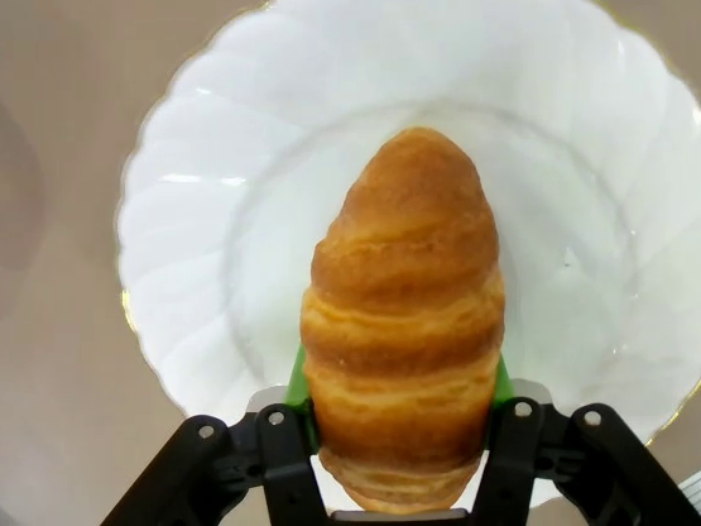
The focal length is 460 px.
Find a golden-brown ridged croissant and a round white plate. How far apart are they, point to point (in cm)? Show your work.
Golden-brown ridged croissant: pixel (404, 299), depth: about 10.3 cm
Round white plate: pixel (215, 210), depth: about 13.5 cm
Gap in the image plane: about 6.0 cm
Depth gap = 13.5 - 10.3 = 3.2 cm
Total distance = sqrt(gap in the image plane^2 + depth gap^2) = sqrt(6.0^2 + 3.2^2) = 6.8 cm
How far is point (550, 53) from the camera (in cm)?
10.5
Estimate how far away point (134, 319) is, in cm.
15.2
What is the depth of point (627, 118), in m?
0.109
